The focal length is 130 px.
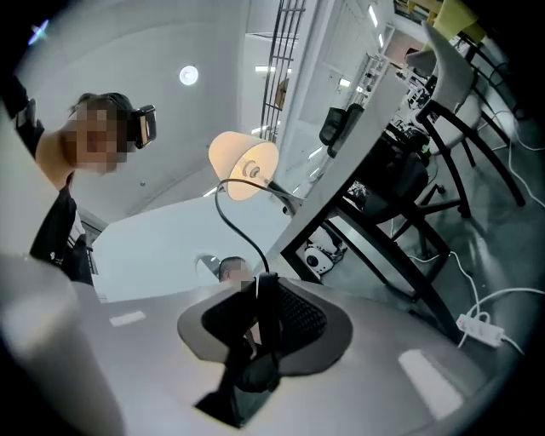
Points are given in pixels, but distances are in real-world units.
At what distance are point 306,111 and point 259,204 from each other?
2.60 m

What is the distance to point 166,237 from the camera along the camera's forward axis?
6.196 ft

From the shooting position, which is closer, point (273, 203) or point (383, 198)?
point (383, 198)

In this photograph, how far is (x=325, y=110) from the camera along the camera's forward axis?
10.098 feet

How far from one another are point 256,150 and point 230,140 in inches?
3.28

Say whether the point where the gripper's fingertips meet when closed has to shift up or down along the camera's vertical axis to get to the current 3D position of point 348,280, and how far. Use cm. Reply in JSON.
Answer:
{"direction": "down", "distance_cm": 63.0}

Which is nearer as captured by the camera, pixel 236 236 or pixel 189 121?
pixel 236 236

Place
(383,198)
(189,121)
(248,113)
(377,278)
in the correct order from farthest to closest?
(248,113) > (189,121) > (377,278) > (383,198)

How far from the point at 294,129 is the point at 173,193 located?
17.279 ft

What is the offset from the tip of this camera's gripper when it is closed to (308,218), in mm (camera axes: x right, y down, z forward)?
(45, -49, 17)

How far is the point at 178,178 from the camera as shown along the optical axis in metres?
4.55

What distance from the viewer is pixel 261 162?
394 mm

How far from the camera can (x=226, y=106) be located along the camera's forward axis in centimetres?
358.3

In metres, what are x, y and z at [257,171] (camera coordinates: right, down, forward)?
(-0.039, -0.132, 0.378)

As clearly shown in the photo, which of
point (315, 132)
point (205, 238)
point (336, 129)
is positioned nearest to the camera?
point (336, 129)

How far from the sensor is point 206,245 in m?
2.01

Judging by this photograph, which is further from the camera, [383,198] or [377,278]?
[377,278]

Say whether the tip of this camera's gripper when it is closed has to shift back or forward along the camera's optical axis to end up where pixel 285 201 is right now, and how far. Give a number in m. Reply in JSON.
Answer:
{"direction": "forward", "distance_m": 0.243}

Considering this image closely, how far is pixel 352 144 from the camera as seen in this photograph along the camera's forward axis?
0.221ft

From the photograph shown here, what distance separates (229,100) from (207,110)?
848 mm

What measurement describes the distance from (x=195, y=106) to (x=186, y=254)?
172.58 inches

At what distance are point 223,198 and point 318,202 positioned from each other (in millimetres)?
2667

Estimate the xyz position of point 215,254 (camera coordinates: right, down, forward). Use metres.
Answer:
(-0.918, 0.655, 1.980)

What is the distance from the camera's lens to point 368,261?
63.9 cm

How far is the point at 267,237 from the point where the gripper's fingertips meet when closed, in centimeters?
225.4

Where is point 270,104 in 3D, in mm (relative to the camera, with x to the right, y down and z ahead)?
(-1, -3139, 2981)

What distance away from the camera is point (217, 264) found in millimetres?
1932
